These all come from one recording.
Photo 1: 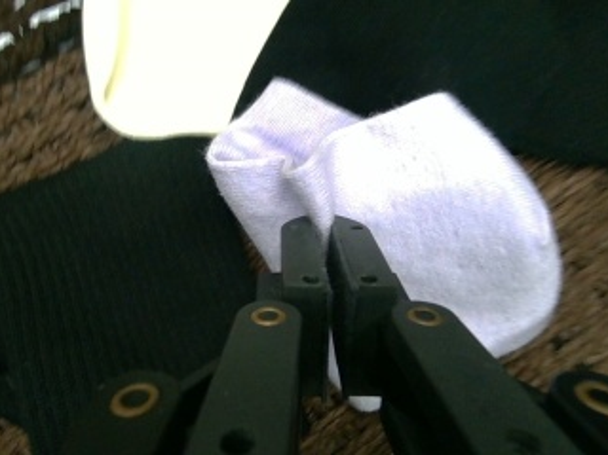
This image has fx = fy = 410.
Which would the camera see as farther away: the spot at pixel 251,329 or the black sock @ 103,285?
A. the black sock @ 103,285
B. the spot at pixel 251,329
A
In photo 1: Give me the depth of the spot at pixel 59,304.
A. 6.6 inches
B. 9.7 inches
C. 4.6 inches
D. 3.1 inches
C
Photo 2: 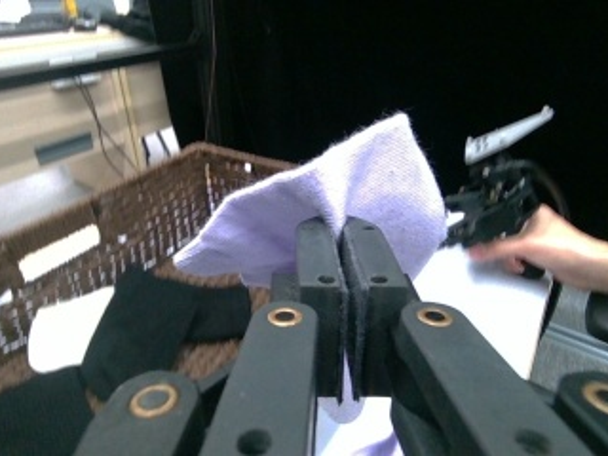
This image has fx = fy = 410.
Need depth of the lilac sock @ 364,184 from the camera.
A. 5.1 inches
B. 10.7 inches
A
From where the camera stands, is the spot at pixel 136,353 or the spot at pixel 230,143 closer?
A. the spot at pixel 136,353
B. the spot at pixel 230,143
A
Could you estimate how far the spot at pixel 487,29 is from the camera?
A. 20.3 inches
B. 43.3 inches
B
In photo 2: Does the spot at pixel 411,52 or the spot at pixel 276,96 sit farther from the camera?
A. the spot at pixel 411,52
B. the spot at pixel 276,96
B
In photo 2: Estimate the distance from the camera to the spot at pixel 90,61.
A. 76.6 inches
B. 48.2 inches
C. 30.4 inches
B
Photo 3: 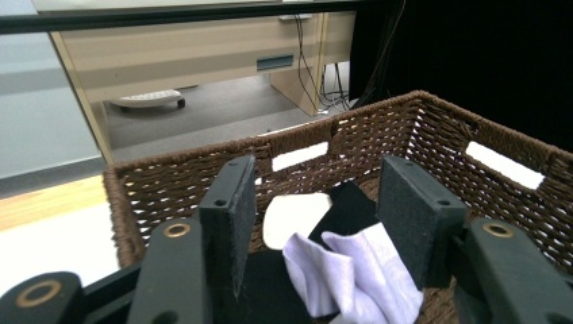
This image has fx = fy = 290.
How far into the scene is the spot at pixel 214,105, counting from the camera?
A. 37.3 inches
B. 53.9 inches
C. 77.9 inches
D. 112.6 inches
C
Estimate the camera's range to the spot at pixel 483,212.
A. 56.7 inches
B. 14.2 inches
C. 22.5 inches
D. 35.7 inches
B
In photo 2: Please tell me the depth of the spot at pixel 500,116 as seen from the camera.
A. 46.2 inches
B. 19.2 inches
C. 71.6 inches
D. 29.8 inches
A
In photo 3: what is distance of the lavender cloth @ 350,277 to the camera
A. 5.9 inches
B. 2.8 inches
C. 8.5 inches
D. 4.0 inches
C
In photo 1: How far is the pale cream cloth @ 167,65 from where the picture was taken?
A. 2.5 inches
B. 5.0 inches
B
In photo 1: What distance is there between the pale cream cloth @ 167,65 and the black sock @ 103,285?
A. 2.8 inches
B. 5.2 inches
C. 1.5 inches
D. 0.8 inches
A
